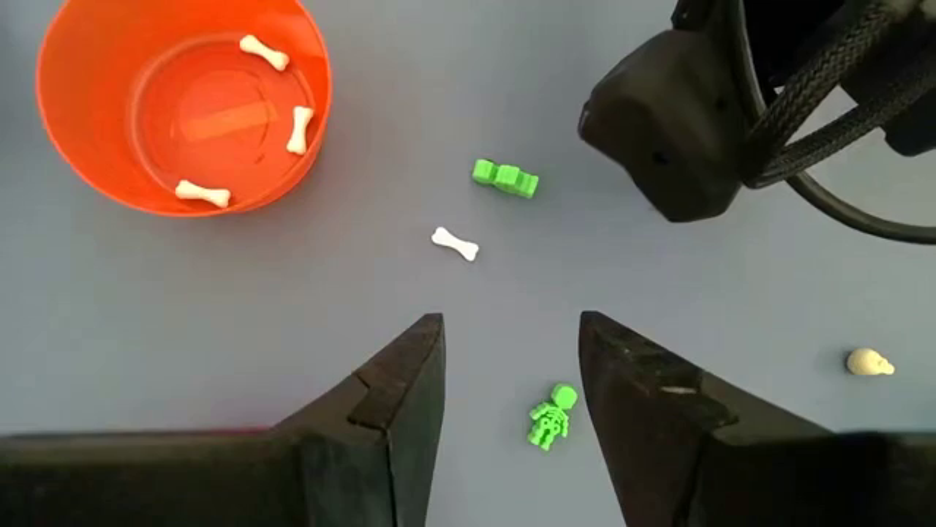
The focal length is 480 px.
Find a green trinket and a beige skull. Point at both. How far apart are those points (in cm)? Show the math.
Green trinket: at (505, 180), depth ≈ 24.9 cm
Beige skull: at (870, 360), depth ≈ 27.3 cm
Difference across the image ≈ 23.6 cm
Depth difference = 27.3 - 24.9 = 2.4 cm
Distance = √(difference across the image² + depth difference²) = √(23.6² + 2.4²) = 23.7 cm
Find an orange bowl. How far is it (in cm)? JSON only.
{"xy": [183, 103], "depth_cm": 24.2}
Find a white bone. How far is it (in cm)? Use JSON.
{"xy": [455, 243], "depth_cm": 25.4}
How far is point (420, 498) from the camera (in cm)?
8.2
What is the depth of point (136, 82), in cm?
23.3
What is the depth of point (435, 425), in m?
0.09
